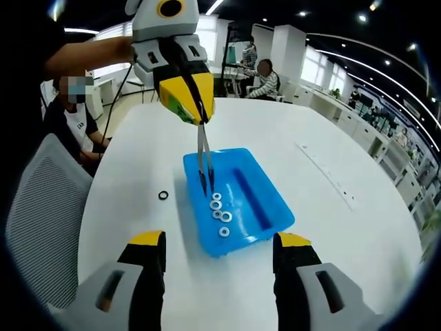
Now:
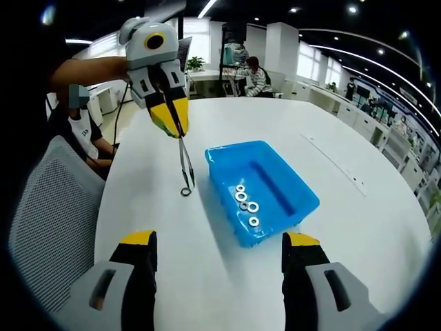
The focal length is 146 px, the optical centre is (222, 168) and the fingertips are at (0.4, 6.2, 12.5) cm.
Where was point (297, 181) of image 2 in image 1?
[274, 193]
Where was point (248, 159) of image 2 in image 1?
[229, 166]
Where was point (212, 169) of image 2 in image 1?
[189, 175]
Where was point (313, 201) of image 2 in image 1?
[289, 217]
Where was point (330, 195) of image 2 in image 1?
[316, 208]
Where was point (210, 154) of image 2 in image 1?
[188, 159]
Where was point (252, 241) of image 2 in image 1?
[219, 252]
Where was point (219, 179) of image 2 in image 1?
[195, 185]
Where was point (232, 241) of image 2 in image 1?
[201, 250]
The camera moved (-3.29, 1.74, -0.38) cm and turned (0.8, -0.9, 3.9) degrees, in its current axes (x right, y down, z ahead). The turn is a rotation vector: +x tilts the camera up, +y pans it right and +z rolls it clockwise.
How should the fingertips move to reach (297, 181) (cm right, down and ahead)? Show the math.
Match in image 1: (274, 193)
Lens distortion: too large to triangulate
Estimated depth ≈ 20.5 cm
Right of the camera ≈ 11.7 cm
Down from the camera ≈ 1.9 cm
From the fingertips = (right, down, depth) − fingertips = (11.7, 1.9, 20.5) − (0.4, 6.2, 12.5) = (11.3, -4.3, 8.0) cm
Would the fingertips close on that exact spot? no
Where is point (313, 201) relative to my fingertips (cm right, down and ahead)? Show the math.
Match in image 1: (289, 217)
Lens distortion: too large to triangulate
Estimated depth ≈ 17.5 cm
Right of the camera ≈ 13.1 cm
Down from the camera ≈ 4.6 cm
From the fingertips = (right, down, depth) − fingertips = (13.1, 4.6, 17.5) − (0.4, 6.2, 12.5) = (12.7, -1.6, 5.0) cm
Would the fingertips close on that exact spot? no
